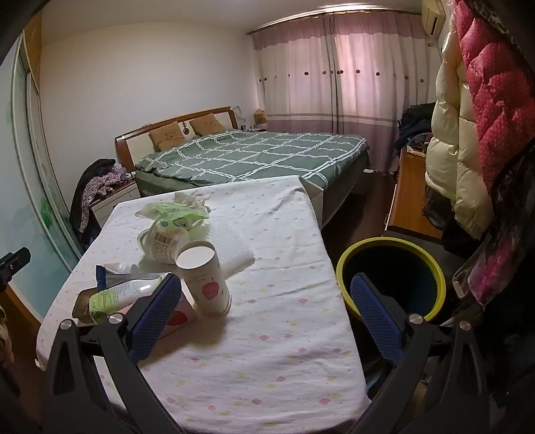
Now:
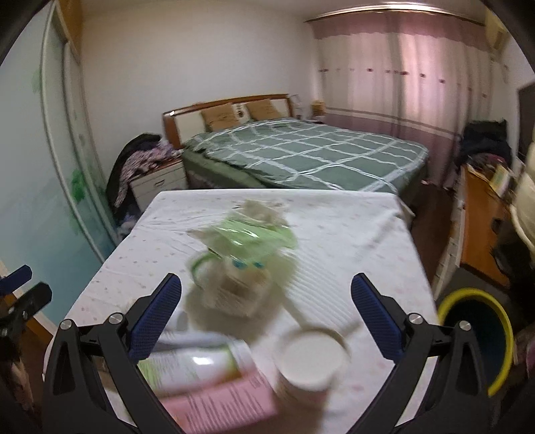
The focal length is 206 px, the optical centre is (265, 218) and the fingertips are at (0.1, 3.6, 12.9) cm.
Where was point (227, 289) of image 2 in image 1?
[158, 239]
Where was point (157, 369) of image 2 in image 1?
[116, 292]
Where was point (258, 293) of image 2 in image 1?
[177, 240]
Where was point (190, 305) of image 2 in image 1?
[142, 267]
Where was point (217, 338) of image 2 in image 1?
[156, 274]
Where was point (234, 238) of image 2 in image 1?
[161, 210]
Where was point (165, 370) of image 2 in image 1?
[120, 291]
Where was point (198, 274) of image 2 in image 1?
[144, 241]
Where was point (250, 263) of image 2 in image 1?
[170, 221]
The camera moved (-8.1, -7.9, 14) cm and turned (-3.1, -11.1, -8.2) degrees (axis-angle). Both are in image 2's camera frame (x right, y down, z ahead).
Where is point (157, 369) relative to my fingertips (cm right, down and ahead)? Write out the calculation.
Same point in image 1: (116, 292)
Lens distortion: too large to triangulate
Estimated depth ≈ 13.8 cm
Right of the camera ≈ -10.4 cm
Down from the camera ≈ 14.6 cm
Offset = (right, down, depth) - fingertips = (-10.4, 14.6, 13.8) - (0.1, 3.6, 12.9) = (-10.5, 11.0, 0.9) cm
Would closing now pinch that exact spot? no
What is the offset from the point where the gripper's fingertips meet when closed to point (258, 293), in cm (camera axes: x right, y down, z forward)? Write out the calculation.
Same point in image 1: (177, 240)
Lens distortion: small
Without the rotation = (177, 240) rotated by (3.1, 11.1, 8.2) degrees = (220, 219)
Shift in y = 219 - 293 = -74 px
Pixels from centre = 219 - 218 = 1 px
Depth = (focal length · move down - pixels from centre · move ahead) / shift = (206 · (-7.9) - 1 · 14) / (-74) = (-1627.4 - 14) / (-74) = -1641.4 / (-74) = 22.2 cm
Right of the camera ≈ -0.7 cm
Down from the camera ≈ 8.5 cm
Offset = (right, down, depth) - fingertips = (-0.7, 8.5, 22.2) - (0.1, 3.6, 12.9) = (-0.8, 4.9, 9.3) cm
Would closing now pinch that exact spot? no
